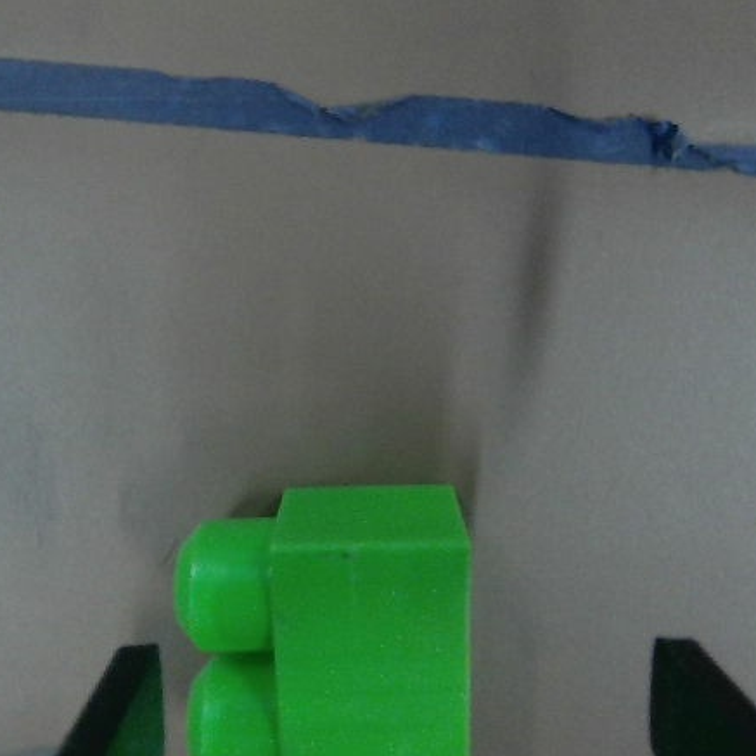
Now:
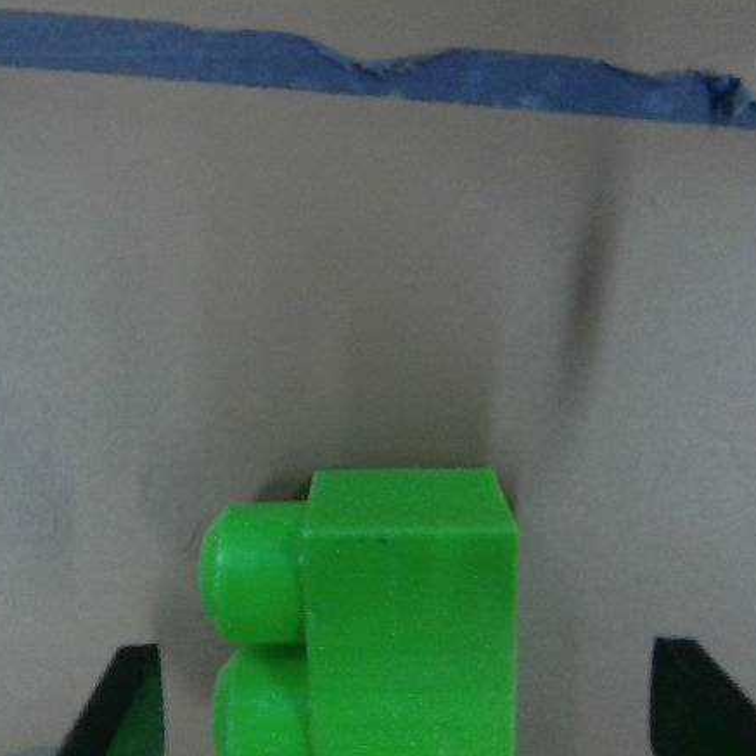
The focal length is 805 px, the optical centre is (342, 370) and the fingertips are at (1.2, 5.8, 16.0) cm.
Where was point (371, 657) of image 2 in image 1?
[334, 664]
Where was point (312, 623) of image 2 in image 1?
[279, 632]
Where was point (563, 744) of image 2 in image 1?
[522, 744]
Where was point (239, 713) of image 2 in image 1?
[213, 718]
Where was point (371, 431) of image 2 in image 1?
[337, 449]
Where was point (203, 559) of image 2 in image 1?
[178, 573]
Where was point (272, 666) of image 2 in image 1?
[243, 673]
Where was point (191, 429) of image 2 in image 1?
[168, 449]
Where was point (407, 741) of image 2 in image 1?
[369, 742]
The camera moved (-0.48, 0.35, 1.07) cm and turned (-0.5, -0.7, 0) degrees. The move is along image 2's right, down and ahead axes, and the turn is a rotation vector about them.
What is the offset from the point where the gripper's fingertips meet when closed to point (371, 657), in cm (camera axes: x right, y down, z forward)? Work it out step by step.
Match in image 1: (334, 664)
Lens distortion: small
Without the rotation = (334, 664) rotated by (0.5, 0.7, 0) degrees = (344, 656)
Disparity in x = 344 − 371 = -27 px
Pixels from centre = 344 − 342 = 2 px
Depth = (focal length × move right − pixels from centre × move ahead) / disparity = (805 × (-0.48) − 2 × 1.07) / (-27) = (-386.4 − 2.14) / (-27) = -388.54 / (-27) = 14.4 cm
Right of the camera = (x − centre x) × depth / focal length = (371 − 342) × 14.4 / 805 = 0.5 cm
Down from the camera = (y − centre y) × depth / focal length = (657 − 370) × 14.4 / 805 = 5.1 cm
From the fingertips = (right, down, depth) − fingertips = (0.5, 5.1, 14.4) − (1.2, 5.8, 16.0) = (-0.7, -0.7, -1.6) cm
Between the fingers? yes
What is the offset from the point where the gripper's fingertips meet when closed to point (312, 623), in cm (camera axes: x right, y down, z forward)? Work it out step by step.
Match in image 1: (279, 632)
Lens distortion: small
Without the rotation = (279, 632) rotated by (0.5, 0.7, 0) degrees = (289, 624)
Disparity in x = 289 − 312 = -23 px
Pixels from centre = 289 − 342 = -53 px
Depth = (focal length × move right − pixels from centre × move ahead) / disparity = (805 × (-0.48) − (-53) × 1.07) / (-23) = (-386.4 − (-56.71)) / (-23) = -329.69 / (-23) = 14.3 cm
Right of the camera = (x − centre x) × depth / focal length = (312 − 342) × 14.3 / 805 = -0.5 cm
Down from the camera = (y − centre y) × depth / focal length = (623 − 370) × 14.3 / 805 = 4.5 cm
From the fingertips = (right, down, depth) − fingertips = (-0.5, 4.5, 14.3) − (1.2, 5.8, 16.0) = (-1.7, -1.3, -1.7) cm
Between the fingers? maybe
